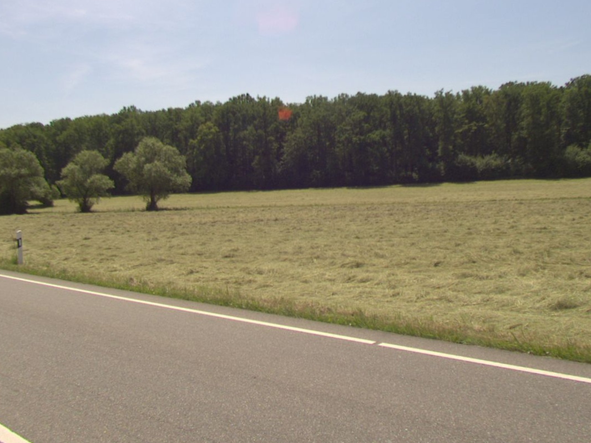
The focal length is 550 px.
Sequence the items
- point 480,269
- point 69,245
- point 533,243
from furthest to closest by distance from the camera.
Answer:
1. point 69,245
2. point 533,243
3. point 480,269

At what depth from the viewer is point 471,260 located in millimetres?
20015

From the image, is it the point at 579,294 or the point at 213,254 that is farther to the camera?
the point at 213,254

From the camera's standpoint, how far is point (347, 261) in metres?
22.8

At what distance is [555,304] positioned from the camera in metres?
12.5

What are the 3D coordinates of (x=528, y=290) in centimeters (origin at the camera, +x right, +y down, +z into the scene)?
(611, 176, 1470)

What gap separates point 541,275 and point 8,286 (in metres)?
14.1

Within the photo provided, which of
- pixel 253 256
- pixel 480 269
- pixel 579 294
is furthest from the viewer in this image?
pixel 253 256

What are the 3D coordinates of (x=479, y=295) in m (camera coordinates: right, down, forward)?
(4.87, 1.90, 14.79)

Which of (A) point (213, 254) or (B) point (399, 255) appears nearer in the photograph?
(B) point (399, 255)

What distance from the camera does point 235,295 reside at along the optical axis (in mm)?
16593

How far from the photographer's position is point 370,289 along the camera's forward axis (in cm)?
1633

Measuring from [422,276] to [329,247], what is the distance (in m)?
10.2

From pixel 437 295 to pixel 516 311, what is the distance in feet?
6.99

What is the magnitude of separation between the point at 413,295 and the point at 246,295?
4894mm

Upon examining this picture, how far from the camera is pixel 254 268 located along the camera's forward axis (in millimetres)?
22209

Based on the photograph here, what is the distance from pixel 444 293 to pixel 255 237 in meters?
26.1

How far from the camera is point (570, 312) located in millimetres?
12200

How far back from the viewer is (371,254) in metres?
24.5

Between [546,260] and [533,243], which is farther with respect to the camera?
[533,243]

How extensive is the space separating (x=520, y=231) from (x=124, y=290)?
87.6 feet

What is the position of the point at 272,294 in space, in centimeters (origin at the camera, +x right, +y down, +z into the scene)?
(-70, 209, 1639)

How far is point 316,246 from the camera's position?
30.3 metres
